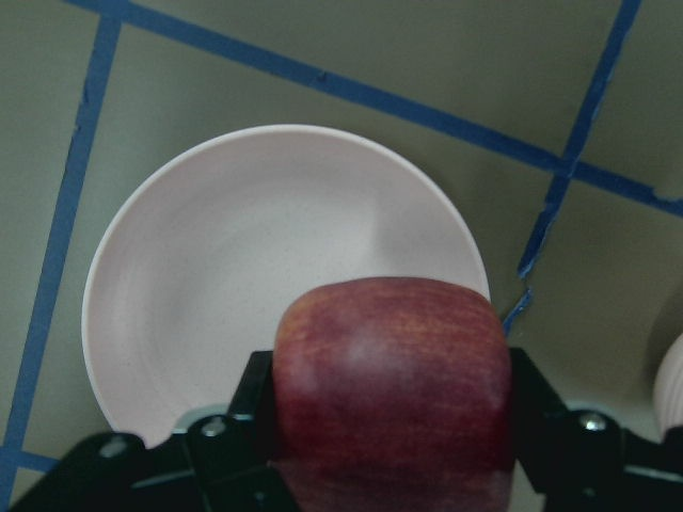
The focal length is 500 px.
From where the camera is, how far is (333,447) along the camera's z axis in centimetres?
12.2

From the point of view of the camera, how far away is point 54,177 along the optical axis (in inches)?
9.64

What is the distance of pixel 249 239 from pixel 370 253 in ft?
0.207

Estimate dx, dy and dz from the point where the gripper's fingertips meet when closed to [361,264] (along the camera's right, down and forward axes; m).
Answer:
(-0.006, -0.033, 0.104)

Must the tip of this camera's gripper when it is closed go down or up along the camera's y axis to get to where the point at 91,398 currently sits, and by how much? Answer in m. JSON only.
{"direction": "down", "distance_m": 0.039}

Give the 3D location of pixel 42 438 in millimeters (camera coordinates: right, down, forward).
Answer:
(-166, 100, 268)

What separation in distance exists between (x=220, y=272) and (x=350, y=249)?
68mm

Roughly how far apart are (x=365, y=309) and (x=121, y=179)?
17.4cm

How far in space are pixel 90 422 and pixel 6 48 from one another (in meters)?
0.192

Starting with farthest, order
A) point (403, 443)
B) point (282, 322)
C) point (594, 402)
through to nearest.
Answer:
point (594, 402) → point (282, 322) → point (403, 443)

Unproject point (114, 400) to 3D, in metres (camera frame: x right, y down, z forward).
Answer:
(-0.114, 0.071, 0.241)

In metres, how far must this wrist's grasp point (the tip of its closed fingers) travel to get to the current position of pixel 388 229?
0.112

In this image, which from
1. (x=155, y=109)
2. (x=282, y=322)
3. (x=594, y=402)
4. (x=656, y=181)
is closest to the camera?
(x=282, y=322)

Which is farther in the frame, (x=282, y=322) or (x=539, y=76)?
(x=539, y=76)

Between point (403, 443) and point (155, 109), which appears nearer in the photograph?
point (403, 443)

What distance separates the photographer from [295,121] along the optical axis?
0.822 ft

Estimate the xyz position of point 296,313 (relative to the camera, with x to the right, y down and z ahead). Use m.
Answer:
(-0.015, 0.017, 0.141)

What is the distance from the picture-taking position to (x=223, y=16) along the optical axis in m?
0.238

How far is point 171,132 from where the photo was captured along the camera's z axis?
0.246 m

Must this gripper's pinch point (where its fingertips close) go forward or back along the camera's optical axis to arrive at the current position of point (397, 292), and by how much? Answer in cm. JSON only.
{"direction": "back", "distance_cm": 2.3}

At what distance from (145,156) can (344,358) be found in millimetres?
175

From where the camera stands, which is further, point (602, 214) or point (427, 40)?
point (602, 214)

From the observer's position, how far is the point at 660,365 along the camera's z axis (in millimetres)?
297

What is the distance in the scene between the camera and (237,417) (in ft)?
0.369

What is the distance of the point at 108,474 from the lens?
0.091 m

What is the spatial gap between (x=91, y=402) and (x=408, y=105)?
0.230 metres

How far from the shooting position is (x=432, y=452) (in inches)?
4.75
